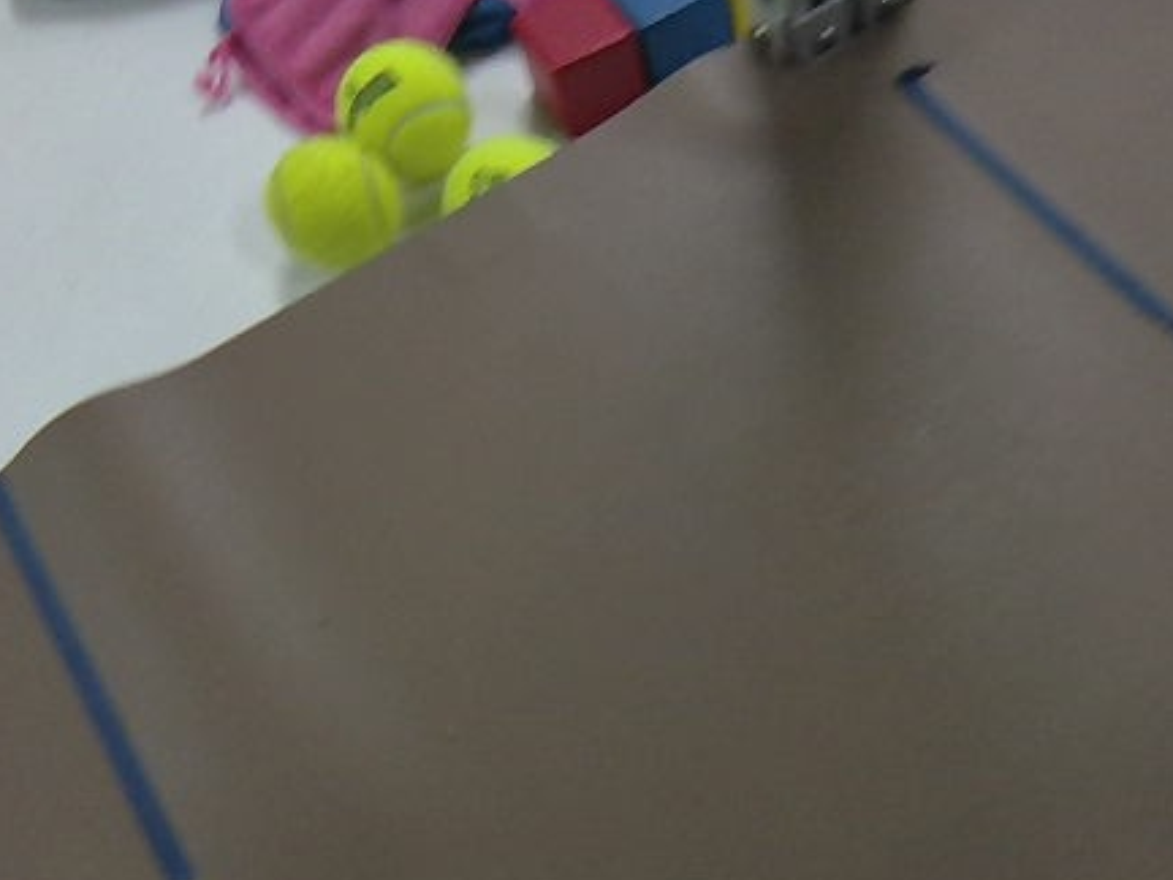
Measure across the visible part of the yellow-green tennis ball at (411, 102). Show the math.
Actual size ≈ 5.7 cm
Edges: (372, 150), (448, 58)
Size in pixels = sqrt((448 - 372)^2 + (150 - 58)^2) = 119 px
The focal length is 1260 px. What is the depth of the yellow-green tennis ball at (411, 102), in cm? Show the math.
Depth = focal length * actual size / size in pixels = 1260 * 5.7 / 119 = 60.4 cm
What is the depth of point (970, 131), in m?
0.447
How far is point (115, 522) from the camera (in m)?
0.436
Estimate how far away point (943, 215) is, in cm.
43.8
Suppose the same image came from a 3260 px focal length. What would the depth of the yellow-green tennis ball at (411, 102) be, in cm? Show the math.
Depth = focal length * actual size / size in pixels = 3260 * 5.7 / 119 = 156.2 cm
